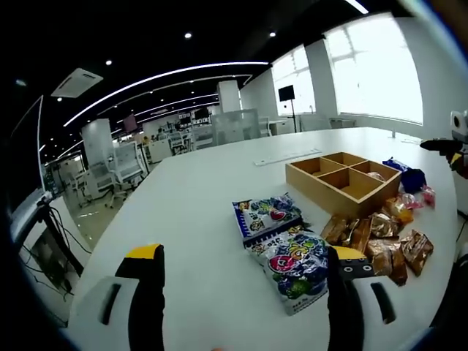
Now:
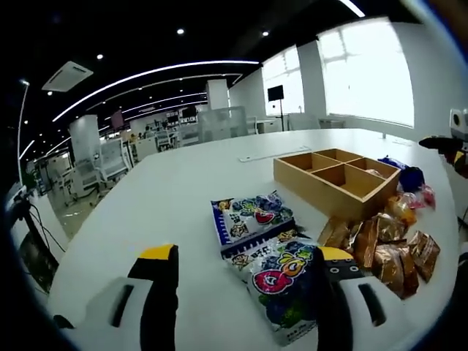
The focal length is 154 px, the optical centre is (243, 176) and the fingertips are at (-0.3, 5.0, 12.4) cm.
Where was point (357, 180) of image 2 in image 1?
[358, 183]
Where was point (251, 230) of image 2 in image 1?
[267, 226]
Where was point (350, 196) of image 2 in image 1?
[348, 198]
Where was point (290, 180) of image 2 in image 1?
[299, 183]
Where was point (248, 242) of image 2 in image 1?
[264, 235]
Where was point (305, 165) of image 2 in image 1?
[313, 169]
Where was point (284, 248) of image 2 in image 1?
[293, 239]
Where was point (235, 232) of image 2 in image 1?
[254, 227]
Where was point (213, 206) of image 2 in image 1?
[235, 207]
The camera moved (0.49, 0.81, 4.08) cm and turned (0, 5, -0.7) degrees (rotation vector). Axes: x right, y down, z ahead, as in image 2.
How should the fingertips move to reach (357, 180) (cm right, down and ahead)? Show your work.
Match in image 1: (358, 183)
Lens distortion: too large to triangulate
Estimated depth ≈ 21.8 cm
Right of the camera ≈ 20.5 cm
Down from the camera ≈ 0.6 cm
Offset = (right, down, depth) - fingertips = (20.5, 0.6, 21.8) - (-0.3, 5.0, 12.4) = (20.8, -4.4, 9.4) cm
Between the fingers? no
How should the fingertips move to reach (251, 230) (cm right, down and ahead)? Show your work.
Match in image 1: (267, 226)
Lens distortion: small
Corrected for the turn = (267, 226) rotated by (0, -5, 0.7) degrees = (253, 226)
Shift in y = 226 - 230 = -4 px, too small to triangulate
Estimated depth ≈ 15.8 cm
Right of the camera ≈ 0.9 cm
Down from the camera ≈ 5.8 cm
Offset = (right, down, depth) - fingertips = (0.9, 5.8, 15.8) - (-0.3, 5.0, 12.4) = (1.2, 0.8, 3.4) cm
Between the fingers? no
